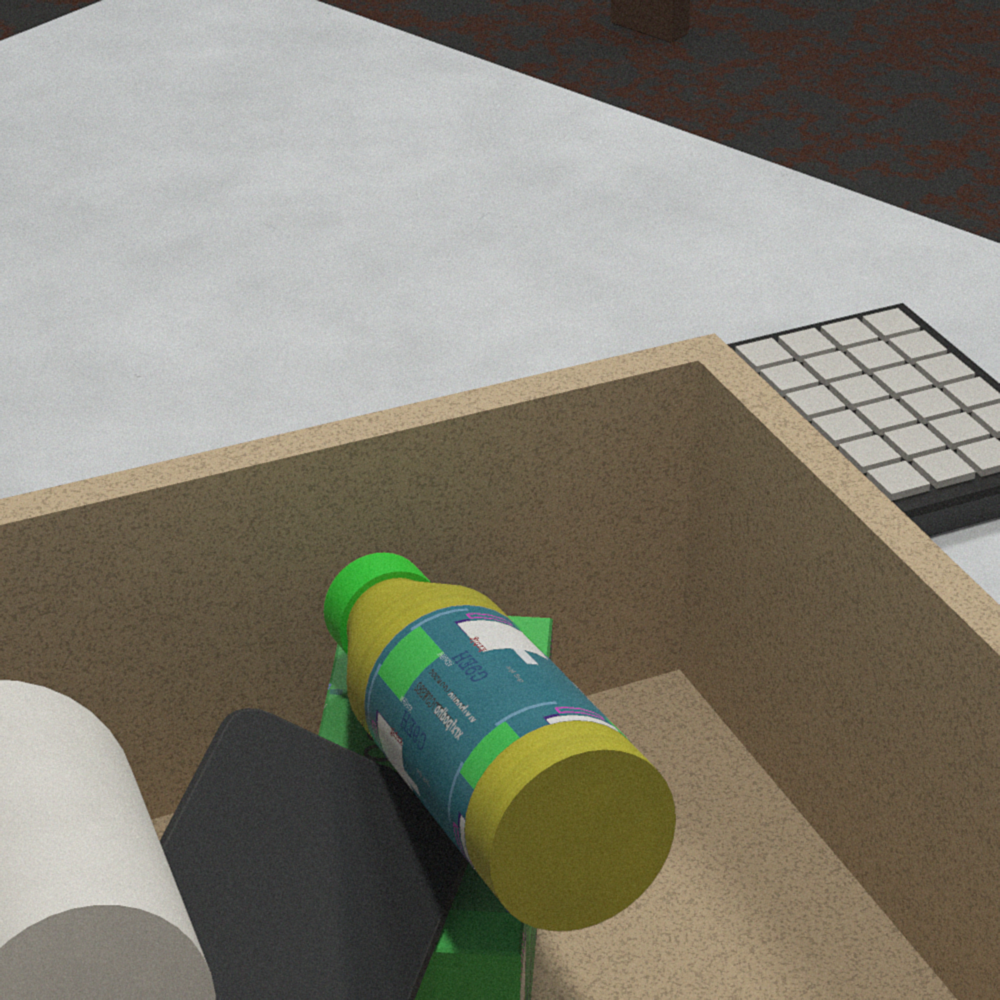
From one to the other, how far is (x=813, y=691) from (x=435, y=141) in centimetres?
48.4

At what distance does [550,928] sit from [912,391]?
1.347 ft

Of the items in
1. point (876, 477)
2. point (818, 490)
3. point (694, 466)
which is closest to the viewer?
point (818, 490)

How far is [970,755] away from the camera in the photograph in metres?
0.655

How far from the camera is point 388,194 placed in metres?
1.099

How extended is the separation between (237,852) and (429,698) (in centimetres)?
5.9

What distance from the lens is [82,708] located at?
619mm

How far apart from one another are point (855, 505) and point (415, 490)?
0.130 meters

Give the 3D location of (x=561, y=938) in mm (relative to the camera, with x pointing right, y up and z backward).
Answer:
(17, -125, -711)

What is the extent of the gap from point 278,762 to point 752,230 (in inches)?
20.20

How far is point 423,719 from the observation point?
0.600m

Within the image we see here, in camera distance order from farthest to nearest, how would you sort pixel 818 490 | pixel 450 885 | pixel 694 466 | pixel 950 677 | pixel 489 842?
1. pixel 694 466
2. pixel 818 490
3. pixel 950 677
4. pixel 450 885
5. pixel 489 842

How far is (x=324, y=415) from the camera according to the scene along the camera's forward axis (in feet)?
3.109

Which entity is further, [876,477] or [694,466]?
[876,477]

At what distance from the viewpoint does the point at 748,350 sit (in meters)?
0.957

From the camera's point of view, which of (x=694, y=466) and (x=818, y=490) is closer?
(x=818, y=490)

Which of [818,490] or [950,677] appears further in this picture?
[818,490]

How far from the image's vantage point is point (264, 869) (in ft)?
1.969

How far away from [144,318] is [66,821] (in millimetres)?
481

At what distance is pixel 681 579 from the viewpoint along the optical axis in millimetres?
794

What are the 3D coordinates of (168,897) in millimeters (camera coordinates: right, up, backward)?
(-72, -86, -542)

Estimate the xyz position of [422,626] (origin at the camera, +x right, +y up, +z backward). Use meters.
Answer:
(-0.019, -0.032, -0.624)

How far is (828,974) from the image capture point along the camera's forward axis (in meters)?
0.700
